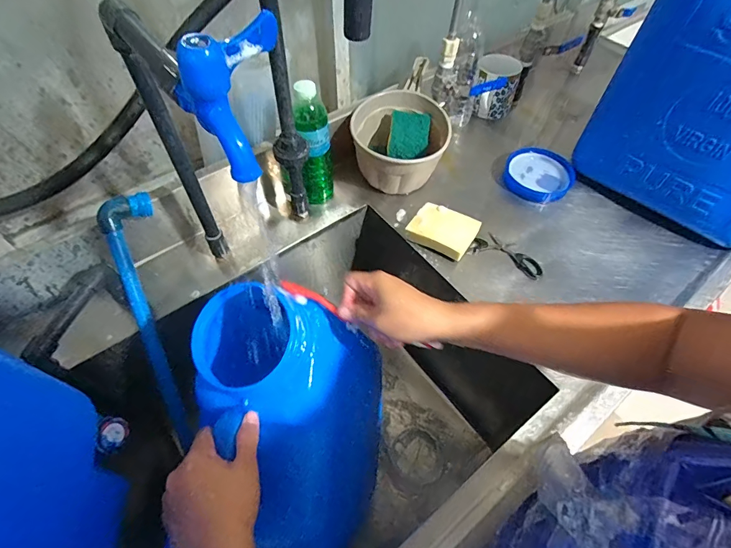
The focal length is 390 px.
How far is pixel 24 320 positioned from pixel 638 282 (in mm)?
928

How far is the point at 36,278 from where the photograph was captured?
53.8 centimetres

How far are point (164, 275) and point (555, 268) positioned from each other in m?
0.626

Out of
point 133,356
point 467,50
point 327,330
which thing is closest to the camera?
point 327,330

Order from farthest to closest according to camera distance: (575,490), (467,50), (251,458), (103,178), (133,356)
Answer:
(467,50) → (103,178) → (133,356) → (251,458) → (575,490)

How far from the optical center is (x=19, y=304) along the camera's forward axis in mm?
546

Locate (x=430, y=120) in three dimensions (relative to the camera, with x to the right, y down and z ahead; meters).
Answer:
(0.118, -0.277, 0.709)

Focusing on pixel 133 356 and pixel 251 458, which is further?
pixel 133 356

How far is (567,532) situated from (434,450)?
579 mm

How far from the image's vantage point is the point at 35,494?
322mm

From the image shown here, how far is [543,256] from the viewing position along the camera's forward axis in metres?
0.647

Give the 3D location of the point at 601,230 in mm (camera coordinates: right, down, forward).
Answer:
(412, -76, 685)

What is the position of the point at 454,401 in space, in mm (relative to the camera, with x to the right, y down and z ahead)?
(191, 274, 845)

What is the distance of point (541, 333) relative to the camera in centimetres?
36.8

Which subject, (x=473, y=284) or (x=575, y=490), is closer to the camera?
(x=575, y=490)

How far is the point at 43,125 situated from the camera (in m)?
0.553

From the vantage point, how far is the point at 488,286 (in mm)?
615

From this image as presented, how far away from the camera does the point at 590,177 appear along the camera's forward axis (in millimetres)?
734

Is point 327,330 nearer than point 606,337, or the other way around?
point 606,337

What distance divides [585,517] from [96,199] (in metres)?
0.769

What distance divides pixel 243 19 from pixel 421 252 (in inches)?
17.88

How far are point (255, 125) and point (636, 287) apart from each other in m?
0.652

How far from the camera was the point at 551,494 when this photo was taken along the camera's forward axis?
0.270 m
